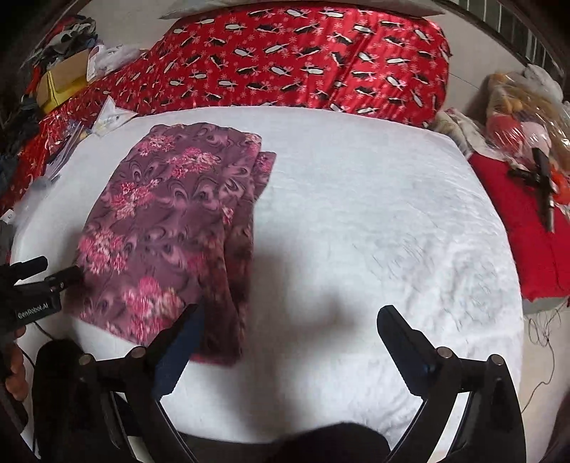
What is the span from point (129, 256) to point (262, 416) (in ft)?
0.619

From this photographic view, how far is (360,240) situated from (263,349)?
0.146 m

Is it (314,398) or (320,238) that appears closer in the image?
(314,398)

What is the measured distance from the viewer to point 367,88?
42.3 centimetres

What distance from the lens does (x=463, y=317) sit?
172mm

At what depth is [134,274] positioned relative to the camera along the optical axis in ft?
0.550

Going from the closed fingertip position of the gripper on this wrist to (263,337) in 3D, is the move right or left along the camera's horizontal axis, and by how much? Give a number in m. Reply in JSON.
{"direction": "left", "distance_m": 0.023}

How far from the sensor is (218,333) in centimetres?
14.3

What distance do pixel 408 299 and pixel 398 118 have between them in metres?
0.514

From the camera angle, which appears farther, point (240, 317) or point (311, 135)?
point (311, 135)

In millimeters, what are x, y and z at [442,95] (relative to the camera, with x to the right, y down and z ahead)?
(409, -394, 372)

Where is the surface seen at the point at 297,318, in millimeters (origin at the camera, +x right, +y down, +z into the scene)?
(7, 65, 183)

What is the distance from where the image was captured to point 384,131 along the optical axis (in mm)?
380

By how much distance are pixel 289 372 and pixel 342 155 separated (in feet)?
0.998

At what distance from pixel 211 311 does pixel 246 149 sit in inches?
7.62

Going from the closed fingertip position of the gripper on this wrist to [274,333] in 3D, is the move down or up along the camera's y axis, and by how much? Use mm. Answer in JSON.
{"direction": "down", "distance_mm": 40}

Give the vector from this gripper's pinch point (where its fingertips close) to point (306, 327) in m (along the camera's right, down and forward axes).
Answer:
(0.014, 0.036, 0.050)

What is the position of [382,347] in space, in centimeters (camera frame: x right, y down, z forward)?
(8.4, 9.4, 16.9)

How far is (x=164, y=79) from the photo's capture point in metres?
0.424

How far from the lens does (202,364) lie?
157 millimetres

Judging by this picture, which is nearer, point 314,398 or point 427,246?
point 314,398

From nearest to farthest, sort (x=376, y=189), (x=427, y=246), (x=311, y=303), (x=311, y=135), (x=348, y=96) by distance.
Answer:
1. (x=311, y=303)
2. (x=427, y=246)
3. (x=376, y=189)
4. (x=311, y=135)
5. (x=348, y=96)

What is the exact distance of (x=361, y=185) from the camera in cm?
27.7

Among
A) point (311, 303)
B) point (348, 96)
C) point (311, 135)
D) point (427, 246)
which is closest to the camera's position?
point (311, 303)

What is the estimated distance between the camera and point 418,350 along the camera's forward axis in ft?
0.212

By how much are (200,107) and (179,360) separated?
591 mm

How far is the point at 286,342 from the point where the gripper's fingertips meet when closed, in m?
0.063
